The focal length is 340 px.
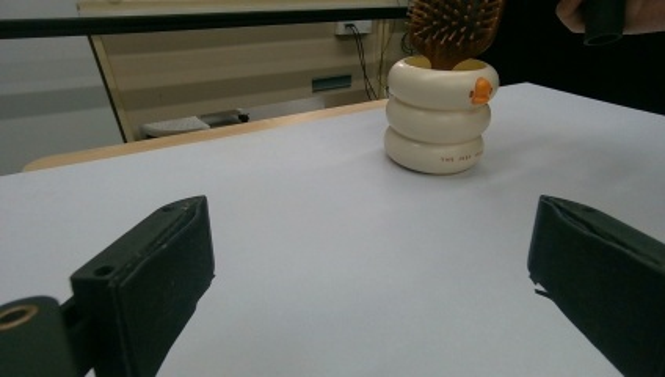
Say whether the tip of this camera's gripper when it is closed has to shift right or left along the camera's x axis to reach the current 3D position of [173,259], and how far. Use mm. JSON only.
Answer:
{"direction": "left", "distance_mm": 43}

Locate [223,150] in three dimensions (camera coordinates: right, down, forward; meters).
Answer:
(-0.125, -0.044, 0.393)

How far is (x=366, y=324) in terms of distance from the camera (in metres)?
0.189

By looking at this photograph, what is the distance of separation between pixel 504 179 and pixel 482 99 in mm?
88

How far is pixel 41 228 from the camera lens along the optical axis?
0.264 metres

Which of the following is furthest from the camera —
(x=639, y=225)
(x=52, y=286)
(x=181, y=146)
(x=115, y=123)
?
(x=115, y=123)

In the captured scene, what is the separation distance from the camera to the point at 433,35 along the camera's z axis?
0.320 m

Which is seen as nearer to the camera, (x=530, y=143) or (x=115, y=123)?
(x=530, y=143)

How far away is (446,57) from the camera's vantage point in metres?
0.324

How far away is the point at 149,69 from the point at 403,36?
3.792 feet

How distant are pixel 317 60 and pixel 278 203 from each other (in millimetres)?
1375

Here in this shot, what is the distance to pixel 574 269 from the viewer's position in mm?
74

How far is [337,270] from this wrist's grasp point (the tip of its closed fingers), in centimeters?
12.3

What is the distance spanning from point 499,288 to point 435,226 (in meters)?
0.068

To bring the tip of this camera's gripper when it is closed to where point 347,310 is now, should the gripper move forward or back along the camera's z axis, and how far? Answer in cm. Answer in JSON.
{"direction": "forward", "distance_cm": 8.5}

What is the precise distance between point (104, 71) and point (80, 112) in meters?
0.163

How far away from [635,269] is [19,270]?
0.312m

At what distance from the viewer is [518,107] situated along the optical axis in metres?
0.534

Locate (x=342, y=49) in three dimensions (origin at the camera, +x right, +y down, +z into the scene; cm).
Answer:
(5.3, -64.0, 157.1)

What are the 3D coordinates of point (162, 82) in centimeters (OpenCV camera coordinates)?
(-64.1, -39.9, 128.2)

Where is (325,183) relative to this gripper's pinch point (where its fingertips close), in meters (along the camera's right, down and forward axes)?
(-0.016, -0.011, 0.214)

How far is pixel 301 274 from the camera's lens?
223 mm

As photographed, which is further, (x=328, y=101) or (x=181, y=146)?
(x=328, y=101)

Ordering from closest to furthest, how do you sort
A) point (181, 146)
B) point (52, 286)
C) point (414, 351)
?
point (414, 351)
point (52, 286)
point (181, 146)

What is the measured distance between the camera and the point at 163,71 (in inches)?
49.85

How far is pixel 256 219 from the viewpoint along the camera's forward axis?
0.904ft

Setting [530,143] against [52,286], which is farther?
[530,143]
